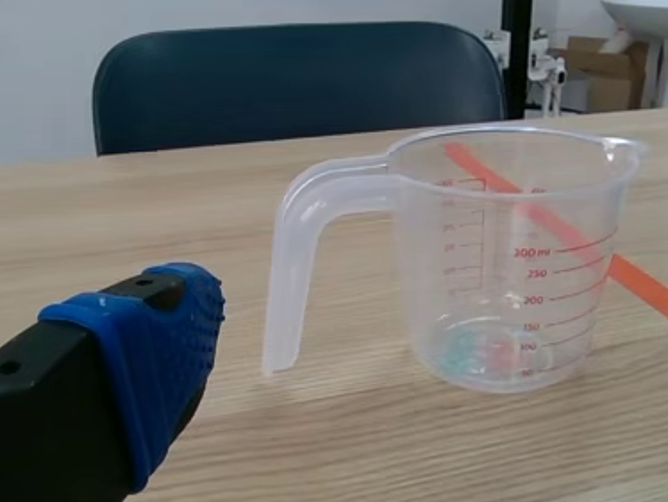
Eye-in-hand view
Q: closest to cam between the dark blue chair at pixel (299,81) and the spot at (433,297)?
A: The spot at (433,297).
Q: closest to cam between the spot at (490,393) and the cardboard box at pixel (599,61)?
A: The spot at (490,393).
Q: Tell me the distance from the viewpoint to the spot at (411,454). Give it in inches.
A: 9.4 in.
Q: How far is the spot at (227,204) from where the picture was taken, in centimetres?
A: 48.8 cm.
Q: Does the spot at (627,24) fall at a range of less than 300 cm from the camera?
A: Yes.
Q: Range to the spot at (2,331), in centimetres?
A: 33.3 cm.
